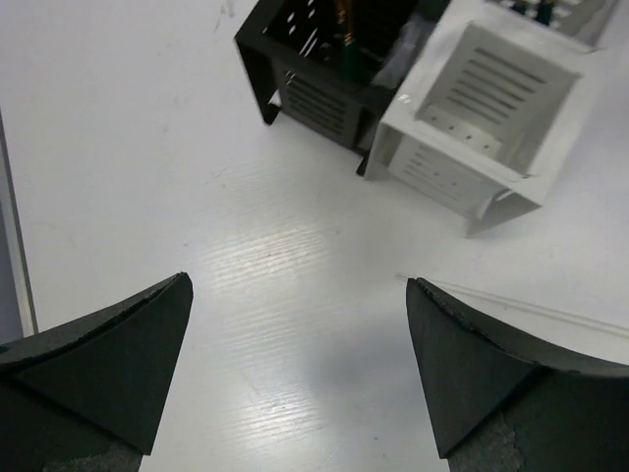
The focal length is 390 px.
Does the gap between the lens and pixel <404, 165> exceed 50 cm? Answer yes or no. No
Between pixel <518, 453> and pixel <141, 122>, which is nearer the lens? Pixel <518, 453>
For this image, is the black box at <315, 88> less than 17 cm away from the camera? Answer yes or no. No
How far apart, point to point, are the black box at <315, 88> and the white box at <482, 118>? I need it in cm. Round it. 15 cm
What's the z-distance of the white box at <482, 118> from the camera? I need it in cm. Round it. 32 cm
